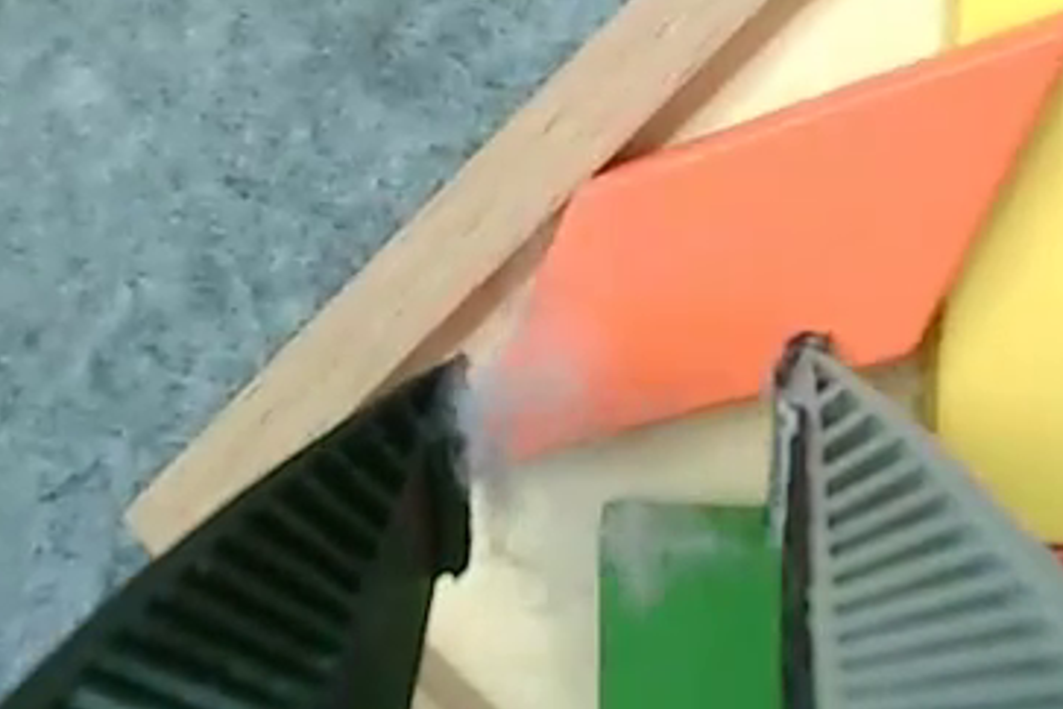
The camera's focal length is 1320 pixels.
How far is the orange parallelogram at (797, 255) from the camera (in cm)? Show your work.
True size ~ 2.1 cm
Endpoints: (751, 120), (824, 331)
Size in the image = sqrt((824 - 751)**2 + (331 - 120)**2) = 223 px
Depth = focal length * true size / size in the image = 1320 * 2.1 / 223 = 12.4 cm
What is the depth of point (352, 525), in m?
0.105
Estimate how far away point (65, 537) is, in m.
0.153
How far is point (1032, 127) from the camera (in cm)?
12.1
